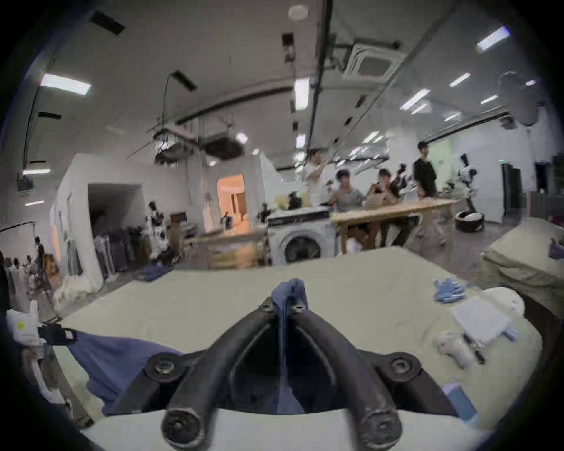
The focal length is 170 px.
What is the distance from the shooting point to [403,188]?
331.0 cm

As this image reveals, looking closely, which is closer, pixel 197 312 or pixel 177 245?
pixel 197 312

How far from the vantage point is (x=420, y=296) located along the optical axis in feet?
1.40

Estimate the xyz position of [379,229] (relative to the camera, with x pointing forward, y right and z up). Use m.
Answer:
(2.024, 1.327, -0.049)

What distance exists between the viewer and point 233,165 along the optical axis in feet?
20.61

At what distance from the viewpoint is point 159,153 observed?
4473 millimetres

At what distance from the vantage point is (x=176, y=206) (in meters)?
5.28

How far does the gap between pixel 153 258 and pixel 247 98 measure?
14.392 ft

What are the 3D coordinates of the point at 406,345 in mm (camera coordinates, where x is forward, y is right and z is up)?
(268, 312, -303)

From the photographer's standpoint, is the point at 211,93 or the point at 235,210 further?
the point at 235,210

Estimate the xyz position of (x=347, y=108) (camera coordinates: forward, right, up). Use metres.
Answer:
(6.508, 3.238, 5.791)

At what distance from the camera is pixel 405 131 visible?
460.9cm

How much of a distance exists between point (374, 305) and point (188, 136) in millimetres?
5333

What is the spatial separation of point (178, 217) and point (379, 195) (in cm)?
555.3

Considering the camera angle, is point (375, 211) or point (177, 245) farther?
point (177, 245)

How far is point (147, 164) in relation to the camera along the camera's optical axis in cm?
398.9

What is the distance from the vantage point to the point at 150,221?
3067mm

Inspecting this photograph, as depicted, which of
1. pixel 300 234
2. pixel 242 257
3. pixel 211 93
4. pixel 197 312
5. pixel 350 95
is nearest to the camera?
pixel 197 312

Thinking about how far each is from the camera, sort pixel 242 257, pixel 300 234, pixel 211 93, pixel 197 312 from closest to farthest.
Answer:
pixel 197 312, pixel 300 234, pixel 242 257, pixel 211 93

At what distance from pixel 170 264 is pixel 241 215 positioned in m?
4.05

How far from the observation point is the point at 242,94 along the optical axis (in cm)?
459.7

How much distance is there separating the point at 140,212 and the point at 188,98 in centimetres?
418.7

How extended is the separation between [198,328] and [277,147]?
10.95m
